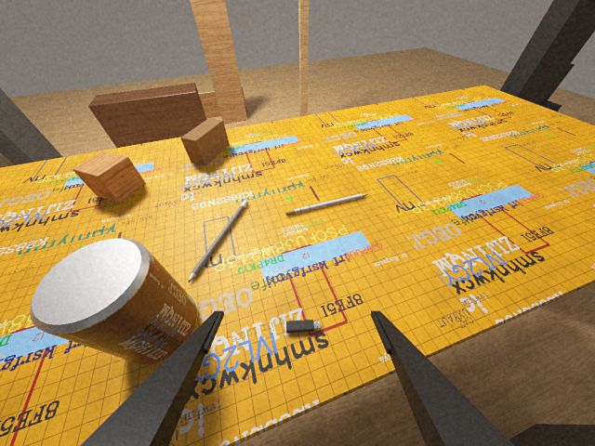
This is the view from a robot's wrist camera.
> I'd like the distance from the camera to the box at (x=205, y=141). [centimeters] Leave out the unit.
42.0
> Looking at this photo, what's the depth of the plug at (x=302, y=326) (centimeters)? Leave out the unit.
23.0
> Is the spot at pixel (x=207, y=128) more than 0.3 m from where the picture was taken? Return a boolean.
true
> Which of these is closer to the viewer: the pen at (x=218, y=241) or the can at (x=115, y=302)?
can
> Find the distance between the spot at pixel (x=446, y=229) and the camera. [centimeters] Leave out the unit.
32.0
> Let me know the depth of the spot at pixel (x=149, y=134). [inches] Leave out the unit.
77.9
